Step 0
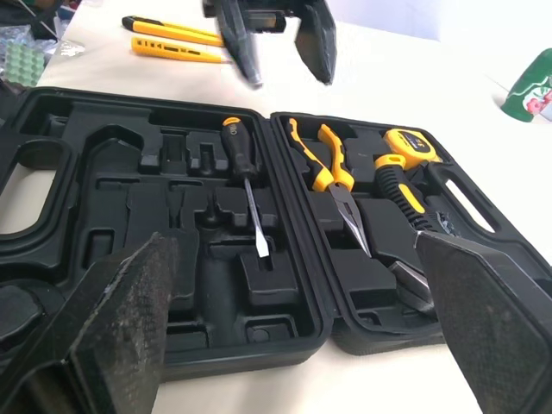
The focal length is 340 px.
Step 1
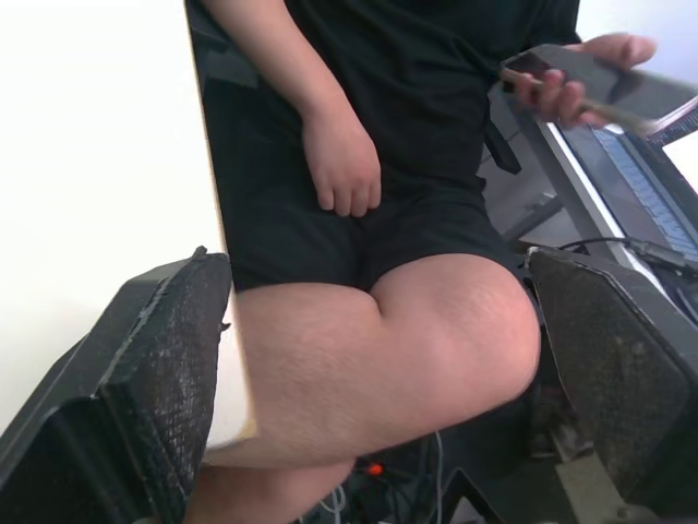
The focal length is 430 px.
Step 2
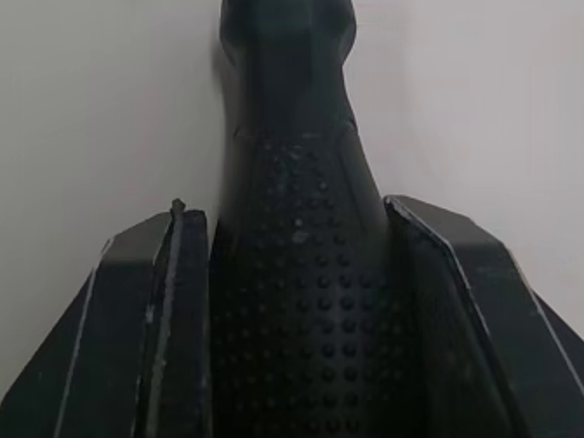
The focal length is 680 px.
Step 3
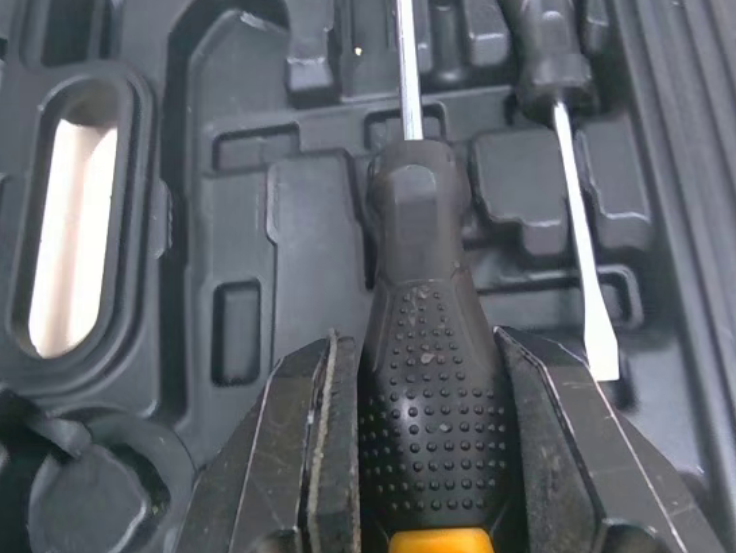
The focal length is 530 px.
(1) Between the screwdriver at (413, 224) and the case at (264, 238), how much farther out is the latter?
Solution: ~7.0 cm.
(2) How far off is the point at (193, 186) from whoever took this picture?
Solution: ~16.5 cm.
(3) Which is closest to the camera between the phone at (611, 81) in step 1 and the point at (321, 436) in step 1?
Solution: The point at (321, 436) in step 1.
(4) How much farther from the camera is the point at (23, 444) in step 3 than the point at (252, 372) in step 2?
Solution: 6.8 cm.
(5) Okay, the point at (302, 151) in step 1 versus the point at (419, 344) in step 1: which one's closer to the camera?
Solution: The point at (419, 344) in step 1.
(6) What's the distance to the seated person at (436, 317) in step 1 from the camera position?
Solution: ~27.3 cm.
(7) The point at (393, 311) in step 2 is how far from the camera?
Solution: ~7.8 cm.
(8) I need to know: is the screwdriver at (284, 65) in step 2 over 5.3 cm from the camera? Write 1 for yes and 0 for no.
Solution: 1
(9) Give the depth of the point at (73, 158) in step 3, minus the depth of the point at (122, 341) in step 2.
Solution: 10.8 cm.
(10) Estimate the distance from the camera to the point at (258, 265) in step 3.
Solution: ~15.4 cm.
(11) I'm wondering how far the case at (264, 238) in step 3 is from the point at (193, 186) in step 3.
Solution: ~3.0 cm.
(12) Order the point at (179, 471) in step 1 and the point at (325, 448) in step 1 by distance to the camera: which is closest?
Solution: The point at (179, 471) in step 1.
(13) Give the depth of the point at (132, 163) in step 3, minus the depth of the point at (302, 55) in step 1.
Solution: -30.5 cm.
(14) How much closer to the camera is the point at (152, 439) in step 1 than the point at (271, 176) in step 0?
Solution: 19.6 cm.
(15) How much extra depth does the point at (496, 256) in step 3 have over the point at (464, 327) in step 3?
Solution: ~5.7 cm.
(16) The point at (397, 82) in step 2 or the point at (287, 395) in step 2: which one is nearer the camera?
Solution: The point at (287, 395) in step 2.
